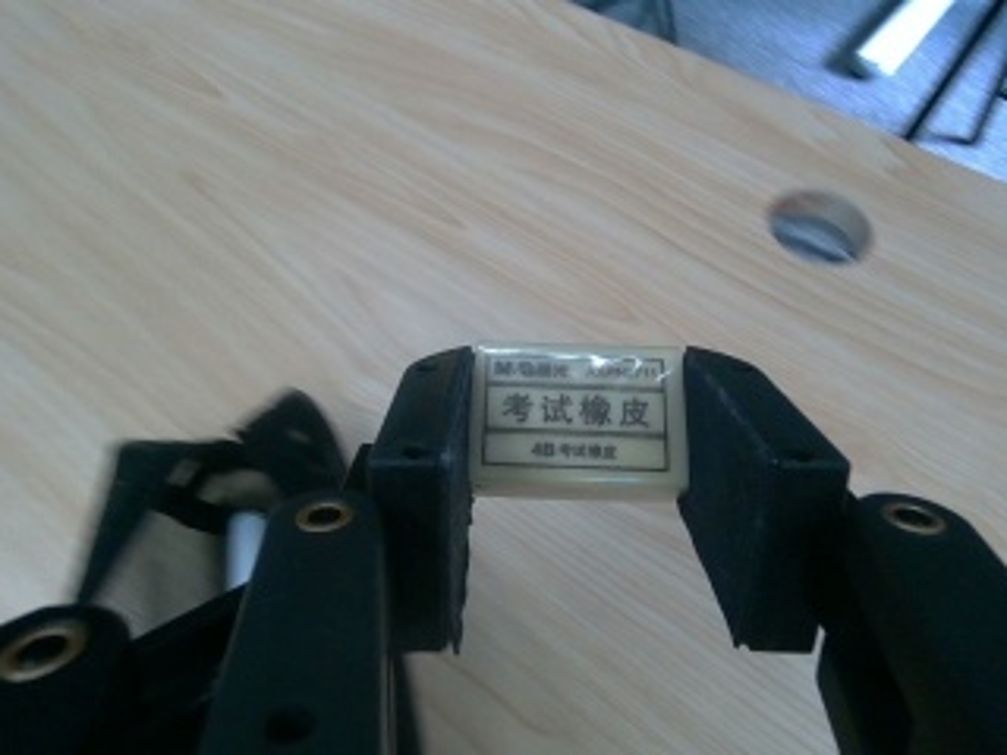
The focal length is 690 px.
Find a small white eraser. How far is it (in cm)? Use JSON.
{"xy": [577, 432], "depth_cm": 9.7}
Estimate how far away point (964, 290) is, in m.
0.312
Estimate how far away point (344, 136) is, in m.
0.373
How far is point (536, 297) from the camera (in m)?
0.314
